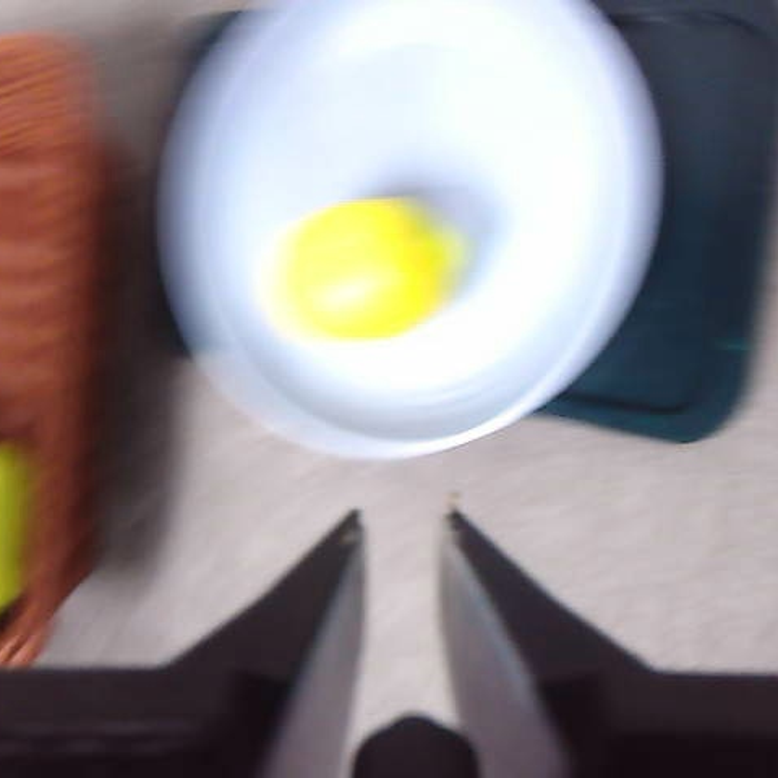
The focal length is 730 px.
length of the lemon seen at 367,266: 7.1 cm
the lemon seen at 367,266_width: 5.0 cm
